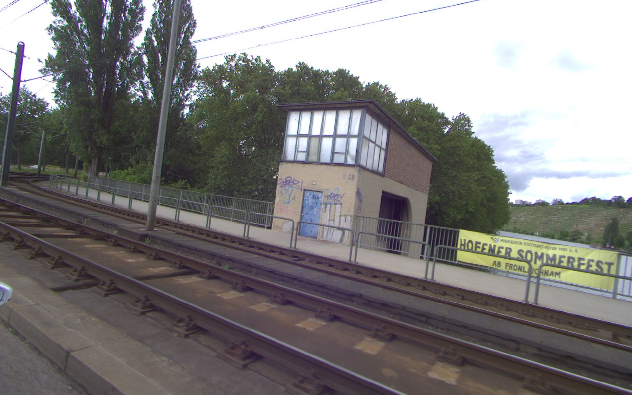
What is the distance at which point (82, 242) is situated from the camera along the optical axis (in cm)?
679

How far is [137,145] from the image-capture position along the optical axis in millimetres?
36912

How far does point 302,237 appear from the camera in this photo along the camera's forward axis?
45.0ft

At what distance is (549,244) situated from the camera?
31.1ft

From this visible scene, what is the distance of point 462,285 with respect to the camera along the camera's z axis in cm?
801

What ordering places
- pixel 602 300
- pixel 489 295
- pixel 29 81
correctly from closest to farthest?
pixel 489 295 < pixel 602 300 < pixel 29 81

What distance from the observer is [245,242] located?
9561 millimetres

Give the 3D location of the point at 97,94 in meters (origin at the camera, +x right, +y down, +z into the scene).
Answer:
(-25.08, -12.32, 37.10)

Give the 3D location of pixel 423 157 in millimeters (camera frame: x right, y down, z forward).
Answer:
(6775, -2969, 20710)

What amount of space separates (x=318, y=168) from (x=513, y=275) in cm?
790

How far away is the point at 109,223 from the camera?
849 cm

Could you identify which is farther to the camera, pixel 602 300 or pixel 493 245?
pixel 493 245

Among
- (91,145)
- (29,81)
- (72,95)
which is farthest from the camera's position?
(91,145)

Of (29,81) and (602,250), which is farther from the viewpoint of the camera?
(29,81)

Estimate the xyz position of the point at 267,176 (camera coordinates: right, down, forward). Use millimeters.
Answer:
(-5686, -3270, 36681)

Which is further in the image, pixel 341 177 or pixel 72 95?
pixel 72 95

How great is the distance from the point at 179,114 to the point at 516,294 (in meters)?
36.9

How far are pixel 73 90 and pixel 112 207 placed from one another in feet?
80.5

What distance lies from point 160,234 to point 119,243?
0.94m

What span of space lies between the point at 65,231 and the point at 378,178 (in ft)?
36.6

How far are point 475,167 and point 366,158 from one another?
55743mm

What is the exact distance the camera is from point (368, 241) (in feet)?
47.3

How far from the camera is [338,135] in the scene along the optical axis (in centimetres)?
1333
